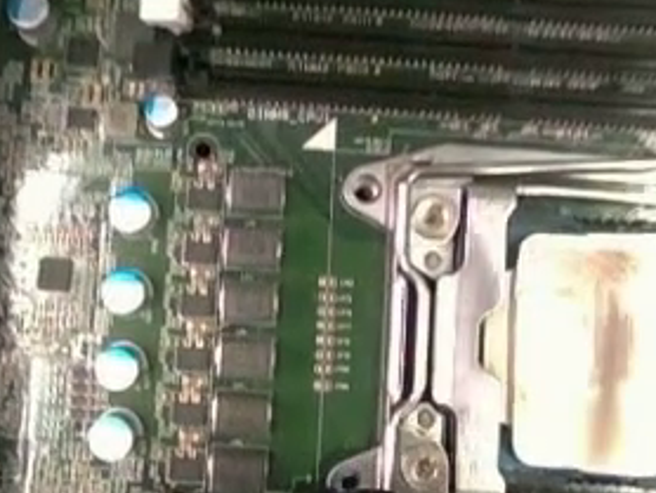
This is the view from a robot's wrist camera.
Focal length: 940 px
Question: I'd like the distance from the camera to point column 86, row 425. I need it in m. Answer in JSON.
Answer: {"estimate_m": 0.177}

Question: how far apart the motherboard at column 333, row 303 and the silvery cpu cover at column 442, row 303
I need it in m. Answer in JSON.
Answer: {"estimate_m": 0.021}

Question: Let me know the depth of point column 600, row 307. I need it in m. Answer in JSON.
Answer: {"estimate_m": 0.178}

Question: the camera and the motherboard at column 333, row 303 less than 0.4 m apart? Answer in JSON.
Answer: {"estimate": true}

